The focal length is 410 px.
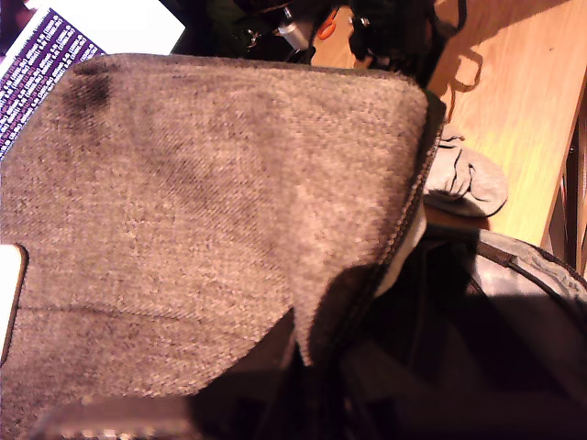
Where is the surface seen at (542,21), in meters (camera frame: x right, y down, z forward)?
(0.244, -0.205, 0.418)

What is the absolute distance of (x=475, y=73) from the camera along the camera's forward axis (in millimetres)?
436

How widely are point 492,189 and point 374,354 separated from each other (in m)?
0.321

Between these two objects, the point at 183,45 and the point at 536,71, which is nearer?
the point at 536,71

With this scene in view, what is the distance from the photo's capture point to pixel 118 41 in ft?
1.688

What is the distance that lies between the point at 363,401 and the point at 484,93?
417 mm

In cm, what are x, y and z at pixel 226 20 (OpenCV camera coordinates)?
(-11.2, -31.1, 63.3)

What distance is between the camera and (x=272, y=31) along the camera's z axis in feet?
2.174

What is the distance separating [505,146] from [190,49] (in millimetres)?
434

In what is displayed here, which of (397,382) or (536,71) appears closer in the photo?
(397,382)

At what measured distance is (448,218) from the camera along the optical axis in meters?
0.382

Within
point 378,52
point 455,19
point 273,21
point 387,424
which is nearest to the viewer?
point 387,424

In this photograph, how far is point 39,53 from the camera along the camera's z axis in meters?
0.460

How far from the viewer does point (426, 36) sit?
13.25 inches

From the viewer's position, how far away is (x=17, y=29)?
17.35 inches

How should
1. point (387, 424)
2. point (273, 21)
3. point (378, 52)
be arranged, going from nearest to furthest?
point (387, 424), point (378, 52), point (273, 21)

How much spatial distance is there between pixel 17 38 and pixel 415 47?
412 millimetres

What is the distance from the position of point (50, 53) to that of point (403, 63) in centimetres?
38.9

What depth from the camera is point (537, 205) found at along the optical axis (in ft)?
1.130

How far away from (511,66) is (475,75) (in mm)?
34

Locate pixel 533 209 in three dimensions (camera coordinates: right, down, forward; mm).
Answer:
(193, -13, 345)

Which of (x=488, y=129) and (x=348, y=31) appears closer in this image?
(x=488, y=129)

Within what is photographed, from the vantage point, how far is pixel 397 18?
316 millimetres
